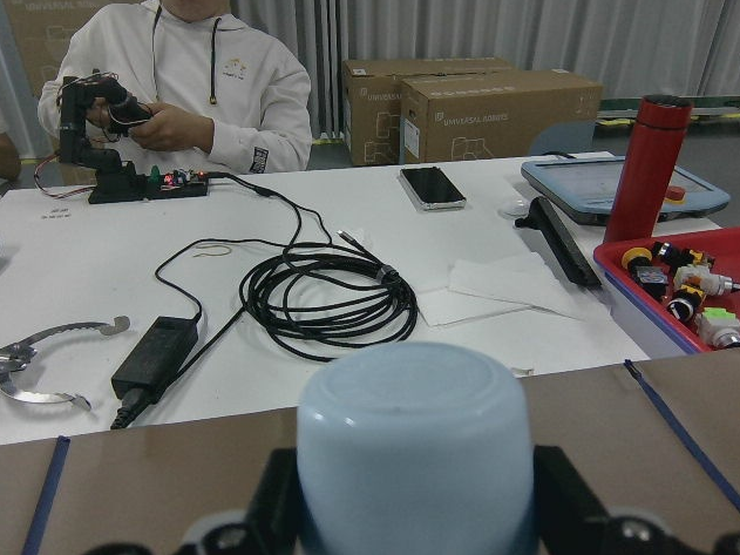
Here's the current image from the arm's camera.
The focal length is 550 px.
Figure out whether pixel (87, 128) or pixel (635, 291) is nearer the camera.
Pixel (635, 291)
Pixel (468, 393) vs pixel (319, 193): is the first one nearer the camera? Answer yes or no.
Yes
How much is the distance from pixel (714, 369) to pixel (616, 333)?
16.2 cm
